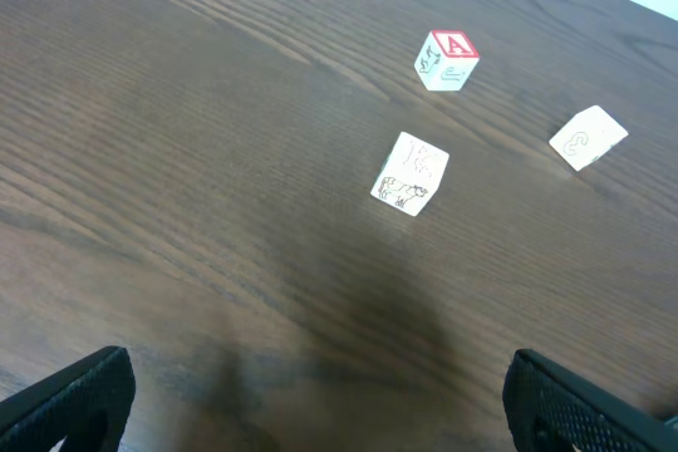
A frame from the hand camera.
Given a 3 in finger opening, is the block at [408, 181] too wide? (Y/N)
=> N
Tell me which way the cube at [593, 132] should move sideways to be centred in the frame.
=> left
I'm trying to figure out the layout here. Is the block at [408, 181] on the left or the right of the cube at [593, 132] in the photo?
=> left
